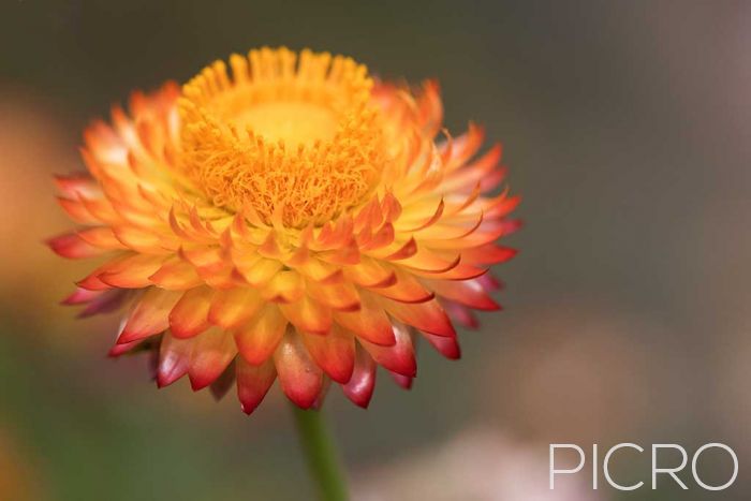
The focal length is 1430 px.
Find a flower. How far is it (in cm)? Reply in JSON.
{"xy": [284, 225], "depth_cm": 15.1}
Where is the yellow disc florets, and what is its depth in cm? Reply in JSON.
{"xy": [283, 134], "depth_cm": 15.8}
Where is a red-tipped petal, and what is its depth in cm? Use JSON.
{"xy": [297, 371], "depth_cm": 14.3}
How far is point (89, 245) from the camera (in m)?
0.154
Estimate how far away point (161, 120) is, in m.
0.166
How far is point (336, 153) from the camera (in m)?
0.153
